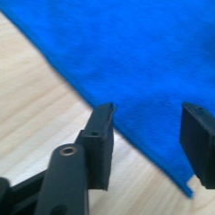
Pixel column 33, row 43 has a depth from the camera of 177mm.
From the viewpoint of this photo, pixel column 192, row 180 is 130mm away.
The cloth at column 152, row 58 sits 179mm from the camera.
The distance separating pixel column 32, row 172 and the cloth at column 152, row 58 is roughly 135mm.
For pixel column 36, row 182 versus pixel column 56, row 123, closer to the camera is pixel column 36, row 182.
